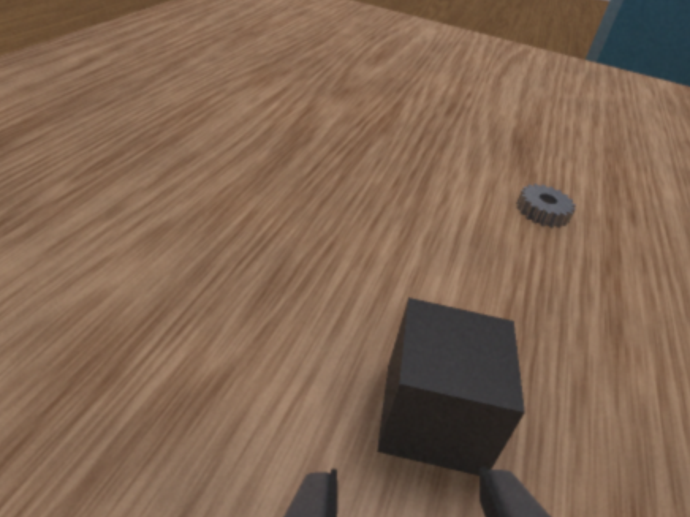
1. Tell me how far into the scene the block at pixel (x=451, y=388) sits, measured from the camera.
16.9 centimetres
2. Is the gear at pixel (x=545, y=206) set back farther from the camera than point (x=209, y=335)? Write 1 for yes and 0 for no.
1
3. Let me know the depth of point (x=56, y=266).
23.7 centimetres
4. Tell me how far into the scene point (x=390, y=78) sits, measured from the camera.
46.3 centimetres
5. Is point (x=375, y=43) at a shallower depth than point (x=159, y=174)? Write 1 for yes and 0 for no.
0
